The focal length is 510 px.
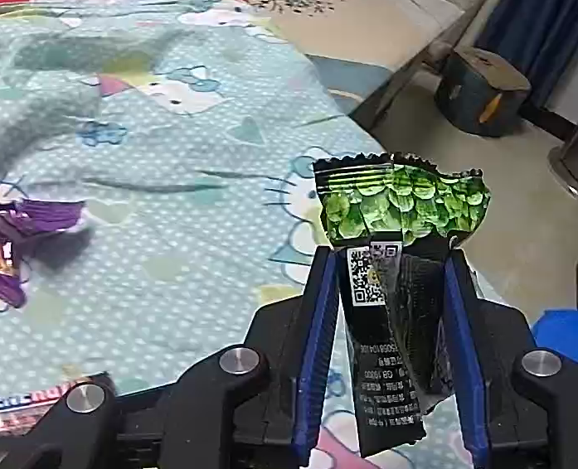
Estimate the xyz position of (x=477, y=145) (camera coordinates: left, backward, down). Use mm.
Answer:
(-671, -1714, -311)

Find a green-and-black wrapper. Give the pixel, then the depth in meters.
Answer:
(395, 283), 0.108 meters

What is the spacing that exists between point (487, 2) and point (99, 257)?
77.74 inches

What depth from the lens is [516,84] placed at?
5.463 feet

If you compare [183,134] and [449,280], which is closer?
[449,280]

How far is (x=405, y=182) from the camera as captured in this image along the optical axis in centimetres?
11.4

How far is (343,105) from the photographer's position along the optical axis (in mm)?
743

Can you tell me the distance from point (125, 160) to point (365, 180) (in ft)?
0.69

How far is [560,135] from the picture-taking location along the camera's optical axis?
1.98 metres

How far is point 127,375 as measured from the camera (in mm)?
210

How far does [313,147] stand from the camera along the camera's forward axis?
0.35m

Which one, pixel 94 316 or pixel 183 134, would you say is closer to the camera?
pixel 94 316

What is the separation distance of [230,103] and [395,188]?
0.26 meters

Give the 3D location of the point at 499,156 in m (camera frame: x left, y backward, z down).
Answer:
(-0.758, -1.713, -0.272)

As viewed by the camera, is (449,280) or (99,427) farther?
(449,280)

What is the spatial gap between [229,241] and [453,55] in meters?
1.74

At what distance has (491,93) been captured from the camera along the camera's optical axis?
1.63 m

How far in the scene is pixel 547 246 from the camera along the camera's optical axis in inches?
55.28
